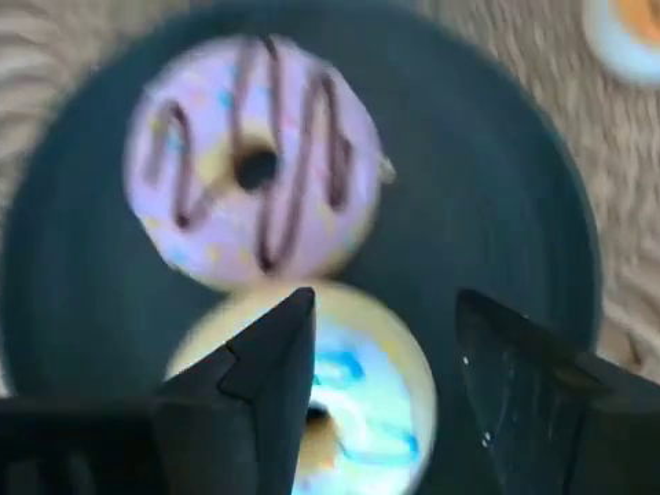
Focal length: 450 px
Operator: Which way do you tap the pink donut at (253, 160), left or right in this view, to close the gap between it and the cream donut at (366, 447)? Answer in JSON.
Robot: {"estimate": "right"}
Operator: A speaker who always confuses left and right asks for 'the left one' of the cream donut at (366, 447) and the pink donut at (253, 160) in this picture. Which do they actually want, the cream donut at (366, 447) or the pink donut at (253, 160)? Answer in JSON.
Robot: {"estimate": "the cream donut"}
